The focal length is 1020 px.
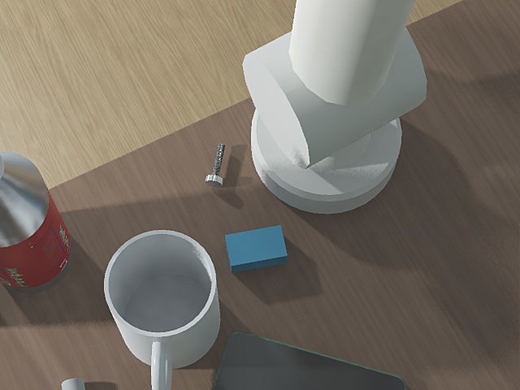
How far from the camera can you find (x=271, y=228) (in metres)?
0.825

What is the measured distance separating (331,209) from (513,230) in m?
0.151

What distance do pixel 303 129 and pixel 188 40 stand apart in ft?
3.065

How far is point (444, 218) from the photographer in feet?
2.782

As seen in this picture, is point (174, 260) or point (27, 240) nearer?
point (27, 240)

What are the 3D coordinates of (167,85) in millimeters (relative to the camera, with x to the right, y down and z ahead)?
(-143, -169, 1585)

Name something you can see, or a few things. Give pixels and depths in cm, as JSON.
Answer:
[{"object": "bolt", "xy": [214, 176], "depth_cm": 84.6}]

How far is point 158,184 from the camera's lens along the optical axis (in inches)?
33.81

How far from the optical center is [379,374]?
0.788 metres

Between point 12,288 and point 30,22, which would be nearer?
point 12,288

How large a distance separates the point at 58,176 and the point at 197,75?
266 mm

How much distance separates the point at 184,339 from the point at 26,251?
13.1cm

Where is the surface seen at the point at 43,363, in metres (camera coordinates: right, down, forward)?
(-0.169, 0.132, 0.799)

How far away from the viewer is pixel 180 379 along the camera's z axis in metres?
0.795

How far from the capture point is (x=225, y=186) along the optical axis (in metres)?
0.858

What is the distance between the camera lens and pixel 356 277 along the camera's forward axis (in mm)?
828

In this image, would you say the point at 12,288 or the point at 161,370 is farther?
the point at 12,288

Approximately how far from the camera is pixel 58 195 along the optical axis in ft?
2.804
